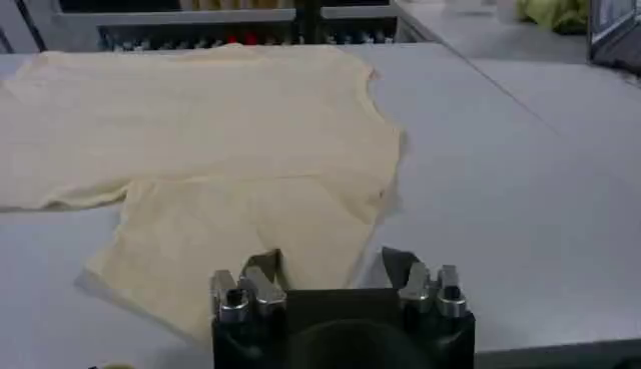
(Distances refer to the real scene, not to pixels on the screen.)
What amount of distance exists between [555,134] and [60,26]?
166.3 centimetres

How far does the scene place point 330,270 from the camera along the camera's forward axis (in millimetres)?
227

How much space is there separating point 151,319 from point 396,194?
0.20 m

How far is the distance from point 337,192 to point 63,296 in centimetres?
20.7

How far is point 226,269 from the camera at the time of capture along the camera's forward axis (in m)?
0.23

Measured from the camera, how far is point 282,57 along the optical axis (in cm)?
58.3

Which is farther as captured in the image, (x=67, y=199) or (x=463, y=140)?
(x=463, y=140)

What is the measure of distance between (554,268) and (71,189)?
1.303 ft

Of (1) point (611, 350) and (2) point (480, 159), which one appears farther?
(2) point (480, 159)

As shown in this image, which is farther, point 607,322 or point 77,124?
point 77,124

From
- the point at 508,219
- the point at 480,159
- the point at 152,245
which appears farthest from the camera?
the point at 480,159

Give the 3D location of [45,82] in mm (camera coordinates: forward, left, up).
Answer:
(494, 420, 162)

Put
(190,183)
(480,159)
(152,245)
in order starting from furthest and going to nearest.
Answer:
(480,159) → (190,183) → (152,245)

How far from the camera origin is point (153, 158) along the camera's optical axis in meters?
0.33

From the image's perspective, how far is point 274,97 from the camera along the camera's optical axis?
0.45 meters

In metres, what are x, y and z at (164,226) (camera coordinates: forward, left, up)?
(0.258, 0.125, -0.027)

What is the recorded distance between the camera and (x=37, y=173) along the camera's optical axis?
31.3 centimetres

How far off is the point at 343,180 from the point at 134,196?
18.3 cm

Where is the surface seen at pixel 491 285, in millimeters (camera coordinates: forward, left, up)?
(217, -110, -62)

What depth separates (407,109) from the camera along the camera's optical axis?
0.42m

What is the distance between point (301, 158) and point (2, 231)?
0.820 ft

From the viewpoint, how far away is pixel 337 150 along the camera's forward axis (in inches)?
13.59

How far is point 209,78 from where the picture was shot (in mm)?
506
